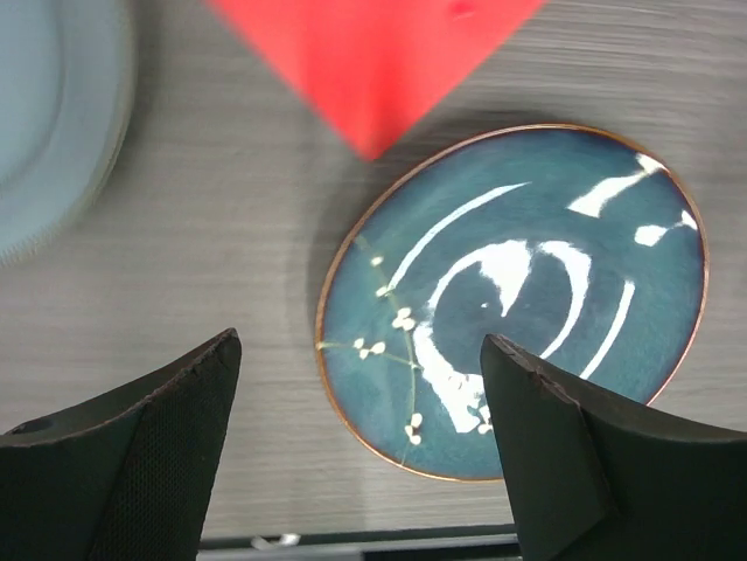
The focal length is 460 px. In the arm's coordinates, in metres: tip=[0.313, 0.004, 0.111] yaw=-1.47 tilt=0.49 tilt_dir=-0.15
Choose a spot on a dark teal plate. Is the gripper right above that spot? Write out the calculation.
Dark teal plate: at (549, 236)
Going straight down, the gripper lands at: (344, 258)
Gap right in the image ≈ 0.115 m
Gap up in the image ≈ 0.000 m
Image right, in the arm's axes = (cos(yaw), sin(yaw)) = (cos(-1.47), sin(-1.47)) = (0.101, -0.995)
Image up, in the arm's axes = (-sin(yaw), cos(yaw)) = (0.995, 0.101)
Move = gap right × image right + gap up × image up = 0.115 × (0.101, -0.995) + 0.000 × (0.995, 0.101) = (0.012, -0.114) m
Target = tip + move = (0.313, 0.004) + (0.012, -0.114) = (0.325, -0.110) m
Distance to move = √(0.012² + (-0.114)²) = 0.115 m
Lined up (within 0.02 m)? 0.115 ≥ 0.02, so no
